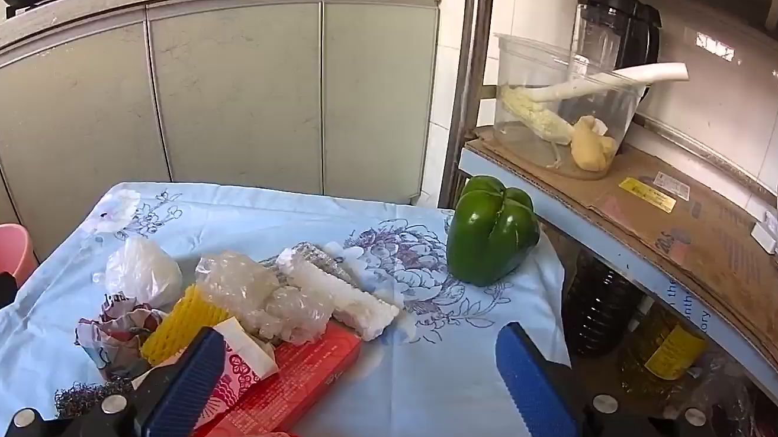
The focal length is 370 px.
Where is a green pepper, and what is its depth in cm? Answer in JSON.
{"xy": [495, 230], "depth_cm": 27.1}
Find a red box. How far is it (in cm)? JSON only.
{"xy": [281, 398], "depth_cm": 19.4}
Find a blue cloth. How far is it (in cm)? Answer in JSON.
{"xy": [423, 436], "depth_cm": 19.8}
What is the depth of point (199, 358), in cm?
8.9
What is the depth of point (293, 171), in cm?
92.4
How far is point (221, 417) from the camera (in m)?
0.178
